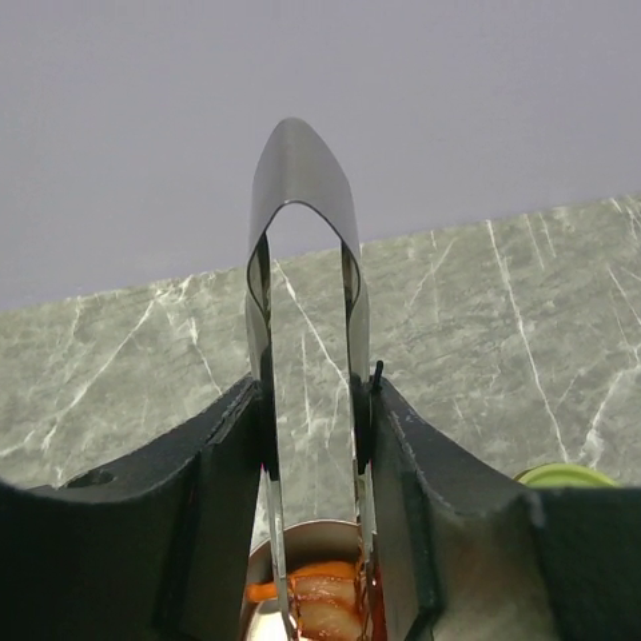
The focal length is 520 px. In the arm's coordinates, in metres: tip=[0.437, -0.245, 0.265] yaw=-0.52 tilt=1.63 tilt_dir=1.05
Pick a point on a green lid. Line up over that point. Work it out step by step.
Green lid: at (556, 474)
Going straight down, the gripper lands at: (319, 595)
Gap right in the image ~ 0.170 m
Gap up in the image ~ 0.090 m
Image right, in the arm's axes = (cos(yaw), sin(yaw)) = (cos(-0.52), sin(-0.52)) = (0.868, -0.497)
Image up, in the arm's axes = (-sin(yaw), cos(yaw)) = (0.497, 0.868)
Move = gap right * image right + gap up * image up = 0.170 * (0.868, -0.497) + 0.090 * (0.497, 0.868) = (0.192, -0.006) m
Goal = tip + move = (0.437, -0.245) + (0.192, -0.006) = (0.629, -0.251) m
Length of the move = sqrt(0.192**2 + (-0.006)**2) = 0.192 m
Already lined up (within 0.02 m)? 0.192 >= 0.02, so no
